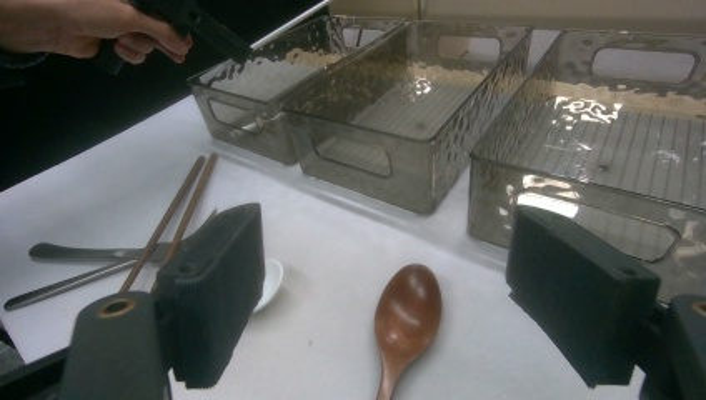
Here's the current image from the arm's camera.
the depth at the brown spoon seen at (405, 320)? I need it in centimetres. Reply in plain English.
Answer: In this image, the depth of the brown spoon seen at (405, 320) is roughly 22.4 cm.
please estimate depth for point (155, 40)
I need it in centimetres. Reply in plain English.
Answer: The depth of point (155, 40) is 36.4 cm.
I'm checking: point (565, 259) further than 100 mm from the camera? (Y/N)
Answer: N
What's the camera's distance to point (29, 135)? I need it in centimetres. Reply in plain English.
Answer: Point (29, 135) lies at roughly 51.3 cm from the camera.
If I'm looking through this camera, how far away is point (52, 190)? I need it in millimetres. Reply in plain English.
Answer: Looking through the camera, point (52, 190) is about 428 mm away.
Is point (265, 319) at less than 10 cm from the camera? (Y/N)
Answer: N
